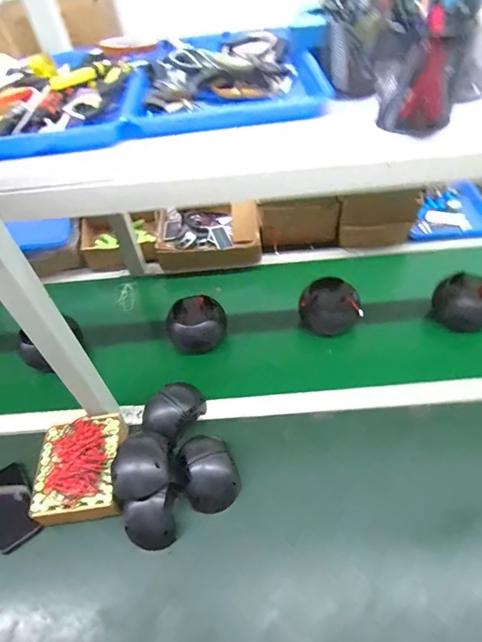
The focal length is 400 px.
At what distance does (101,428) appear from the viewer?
72.6cm

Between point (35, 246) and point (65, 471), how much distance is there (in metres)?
0.623

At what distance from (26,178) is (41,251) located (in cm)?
63.6

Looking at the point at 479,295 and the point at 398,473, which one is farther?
the point at 479,295

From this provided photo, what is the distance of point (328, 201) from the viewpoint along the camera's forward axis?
98.6 centimetres

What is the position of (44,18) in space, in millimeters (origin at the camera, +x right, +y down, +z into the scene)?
(-332, -512, 678)

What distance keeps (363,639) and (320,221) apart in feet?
2.755

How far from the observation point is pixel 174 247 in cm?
108.7

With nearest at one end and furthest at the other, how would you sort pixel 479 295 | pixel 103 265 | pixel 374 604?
pixel 374 604, pixel 479 295, pixel 103 265

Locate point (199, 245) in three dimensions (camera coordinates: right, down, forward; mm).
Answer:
(-114, -210, 1110)

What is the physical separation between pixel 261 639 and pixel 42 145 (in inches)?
27.42

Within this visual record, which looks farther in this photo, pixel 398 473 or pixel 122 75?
pixel 398 473

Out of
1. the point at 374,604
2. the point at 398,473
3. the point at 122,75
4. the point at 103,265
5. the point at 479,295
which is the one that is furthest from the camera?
the point at 103,265

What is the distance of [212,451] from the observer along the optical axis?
2.233 feet

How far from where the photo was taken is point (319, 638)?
54.7cm

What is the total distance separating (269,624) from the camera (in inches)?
21.88

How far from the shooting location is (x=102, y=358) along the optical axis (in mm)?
875

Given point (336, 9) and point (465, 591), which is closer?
point (336, 9)

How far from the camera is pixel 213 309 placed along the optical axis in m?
0.852

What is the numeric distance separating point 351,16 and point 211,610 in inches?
30.99

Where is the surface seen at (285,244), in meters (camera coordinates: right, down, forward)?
(0.121, -0.206, 1.082)

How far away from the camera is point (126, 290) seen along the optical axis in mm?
1057

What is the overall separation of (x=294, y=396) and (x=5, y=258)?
0.550 metres
